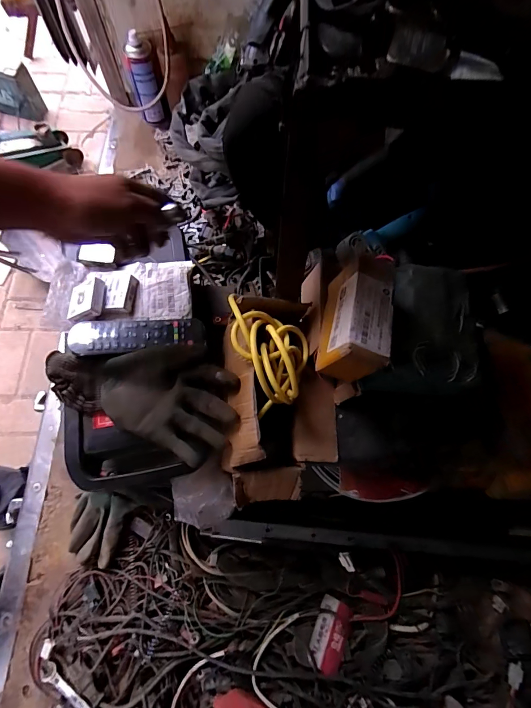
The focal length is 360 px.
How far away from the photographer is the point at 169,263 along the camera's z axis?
0.484m

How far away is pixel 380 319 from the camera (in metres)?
0.337

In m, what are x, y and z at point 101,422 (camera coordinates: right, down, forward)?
(-0.192, 0.080, 0.419)

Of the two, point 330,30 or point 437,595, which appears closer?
point 330,30

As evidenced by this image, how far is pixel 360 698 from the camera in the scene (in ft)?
1.646

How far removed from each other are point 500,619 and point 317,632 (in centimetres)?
29.8

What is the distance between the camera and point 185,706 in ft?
1.687

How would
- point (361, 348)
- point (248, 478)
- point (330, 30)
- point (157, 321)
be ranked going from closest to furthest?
point (330, 30), point (361, 348), point (248, 478), point (157, 321)

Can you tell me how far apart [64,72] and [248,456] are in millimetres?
1677

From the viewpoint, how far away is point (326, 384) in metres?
0.430

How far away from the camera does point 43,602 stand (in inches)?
22.27

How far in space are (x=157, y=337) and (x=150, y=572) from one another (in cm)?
40.2

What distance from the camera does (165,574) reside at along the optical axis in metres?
0.575

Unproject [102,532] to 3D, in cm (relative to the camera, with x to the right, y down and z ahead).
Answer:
(-26.7, 29.3, 58.6)

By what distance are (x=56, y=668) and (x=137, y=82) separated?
1131 mm

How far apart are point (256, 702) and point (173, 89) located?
112.9 cm

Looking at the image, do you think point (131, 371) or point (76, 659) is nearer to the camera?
point (131, 371)

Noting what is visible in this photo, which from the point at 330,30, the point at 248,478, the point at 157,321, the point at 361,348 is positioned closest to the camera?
the point at 330,30

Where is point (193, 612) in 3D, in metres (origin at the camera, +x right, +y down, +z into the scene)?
(-0.110, 0.398, 0.550)

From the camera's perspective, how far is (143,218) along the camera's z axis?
351 mm

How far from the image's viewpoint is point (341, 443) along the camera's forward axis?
42.3cm

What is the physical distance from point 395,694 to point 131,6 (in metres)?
1.276
